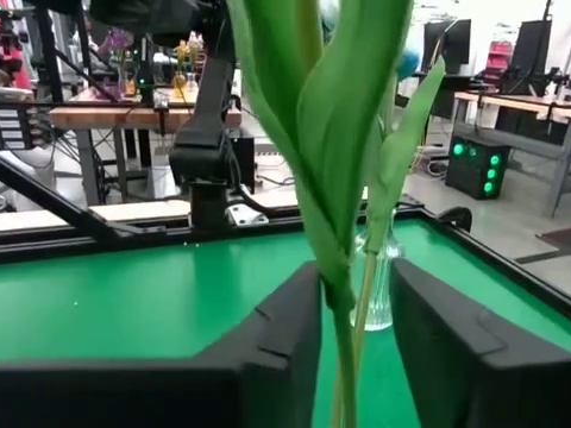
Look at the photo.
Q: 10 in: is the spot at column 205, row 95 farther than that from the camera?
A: Yes
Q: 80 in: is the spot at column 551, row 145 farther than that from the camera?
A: Yes
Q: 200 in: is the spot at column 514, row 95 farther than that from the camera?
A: No
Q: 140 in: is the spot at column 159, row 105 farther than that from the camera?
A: No
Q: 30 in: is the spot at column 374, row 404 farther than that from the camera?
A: No
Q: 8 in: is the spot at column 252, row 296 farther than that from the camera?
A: Yes
